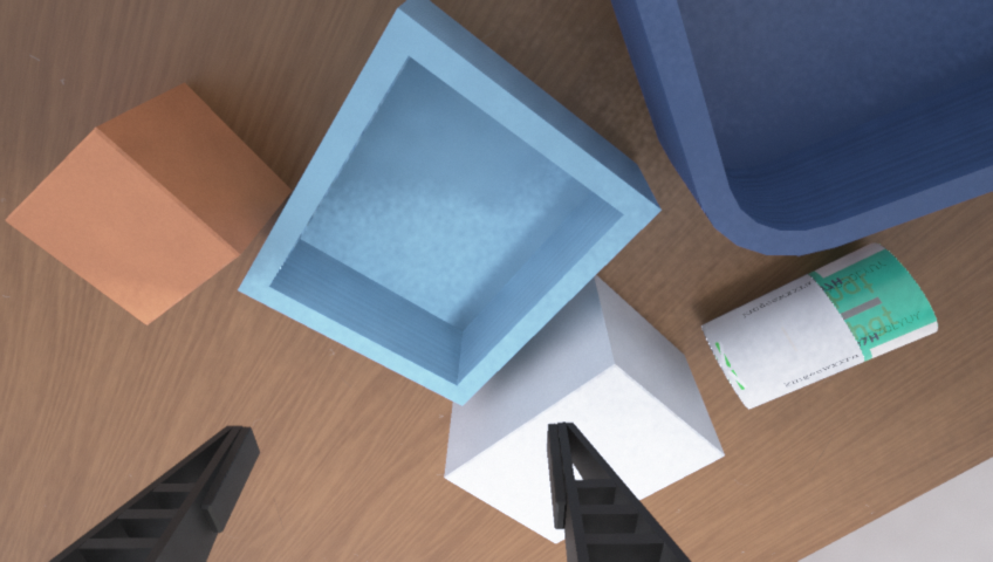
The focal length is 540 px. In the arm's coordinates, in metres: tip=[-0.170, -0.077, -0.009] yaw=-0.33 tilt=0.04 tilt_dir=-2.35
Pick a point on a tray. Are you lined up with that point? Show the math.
Tray: pixel (446, 211)
Going straight down, the gripper lands at: (441, 244)
Error right in the image: about 0.003 m
Error up in the image: about 0.013 m
Image right, in the arm's axes = (cos(yaw), sin(yaw)) = (cos(-0.33), sin(-0.33)) = (0.946, -0.324)
Image up, in the arm's axes = (-sin(yaw), cos(yaw)) = (0.324, 0.946)
Move = error right * image right + error up * image up = 0.003 * (0.946, -0.324) + 0.013 * (0.324, 0.946) = (0.007, 0.011) m
Goal = tip + move = (-0.170, -0.077) + (0.007, 0.011) = (-0.163, -0.066) m
Distance to move = sqrt(0.007^2 + 0.011^2) = 0.013 m
Lined up (within 0.02 m)? 0.013 < 0.02, so yes
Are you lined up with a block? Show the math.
Block: pixel (588, 386)
Going straight down, the gripper lands at: (441, 244)
Error right in the image: about 0.047 m
Error up in the image: about -0.022 m
Image right, in the arm's axes = (cos(yaw), sin(yaw)) = (cos(-0.33), sin(-0.33)) = (0.946, -0.324)
Image up, in the arm's axes = (-sin(yaw), cos(yaw)) = (0.324, 0.946)
Move = error right * image right + error up * image up = 0.047 * (0.946, -0.324) + (-0.022) * (0.324, 0.946) = (0.037, -0.036) m
Goal = tip + move = (-0.170, -0.077) + (0.037, -0.036) = (-0.133, -0.113) m
Distance to move = sqrt(0.037^2 + (-0.036)^2) = 0.052 m
Lined up (within 0.02 m)? 0.052 >= 0.02, so no
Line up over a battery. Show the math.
Battery: pixel (820, 324)
Going straight down, the gripper lands at: (441, 244)
Error right in the image: about 0.121 m
Error up in the image: about -0.016 m
Image right, in the arm's axes = (cos(yaw), sin(yaw)) = (cos(-0.33), sin(-0.33)) = (0.946, -0.324)
Image up, in the arm's axes = (-sin(yaw), cos(yaw)) = (0.324, 0.946)
Move = error right * image right + error up * image up = 0.121 * (0.946, -0.324) + (-0.016) * (0.324, 0.946) = (0.109, -0.054) m
Goal = tip + move = (-0.170, -0.077) + (0.109, -0.054) = (-0.061, -0.131) m
Distance to move = sqrt(0.109^2 + (-0.054)^2) = 0.122 m
Lined up to begin with (within 0.02 m)? 0.122 >= 0.02, so no
